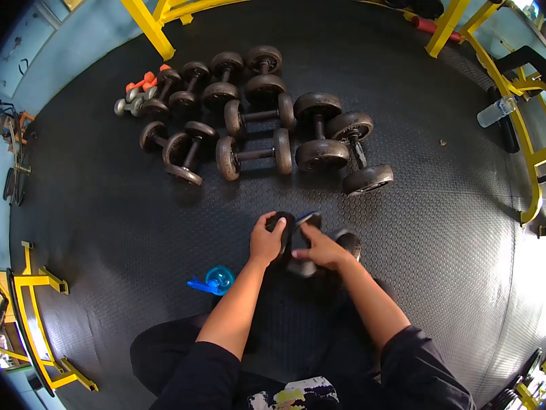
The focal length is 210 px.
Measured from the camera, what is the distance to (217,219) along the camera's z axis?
2.312 feet

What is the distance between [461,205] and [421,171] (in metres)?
0.25

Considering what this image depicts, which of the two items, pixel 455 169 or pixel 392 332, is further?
pixel 455 169

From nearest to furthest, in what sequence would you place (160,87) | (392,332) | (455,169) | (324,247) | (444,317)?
(392,332) → (324,247) → (444,317) → (455,169) → (160,87)

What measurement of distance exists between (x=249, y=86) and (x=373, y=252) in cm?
70.1

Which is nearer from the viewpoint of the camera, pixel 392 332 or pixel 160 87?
pixel 392 332

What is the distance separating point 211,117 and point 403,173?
775 millimetres

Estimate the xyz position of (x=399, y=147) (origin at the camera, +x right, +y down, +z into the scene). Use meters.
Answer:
(0.472, -0.220, 0.668)

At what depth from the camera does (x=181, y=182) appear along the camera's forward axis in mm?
757

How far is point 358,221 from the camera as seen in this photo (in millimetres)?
652

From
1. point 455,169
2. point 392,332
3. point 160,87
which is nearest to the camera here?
point 392,332

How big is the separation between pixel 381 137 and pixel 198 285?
30.86 inches

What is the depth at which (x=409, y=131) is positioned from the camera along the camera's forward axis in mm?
672

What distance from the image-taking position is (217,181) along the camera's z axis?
2.381ft

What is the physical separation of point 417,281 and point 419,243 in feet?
0.47

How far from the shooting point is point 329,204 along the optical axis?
0.67m

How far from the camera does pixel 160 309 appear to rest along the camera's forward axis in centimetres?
67.3

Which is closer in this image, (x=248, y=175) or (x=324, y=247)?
(x=324, y=247)

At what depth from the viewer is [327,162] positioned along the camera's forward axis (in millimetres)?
593

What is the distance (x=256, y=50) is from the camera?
654 mm

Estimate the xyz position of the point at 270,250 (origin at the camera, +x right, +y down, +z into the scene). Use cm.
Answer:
(-0.5, 10.5, 48.2)

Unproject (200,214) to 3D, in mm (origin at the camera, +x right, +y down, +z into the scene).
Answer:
(-257, 33, 716)

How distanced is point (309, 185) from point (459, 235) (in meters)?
0.66
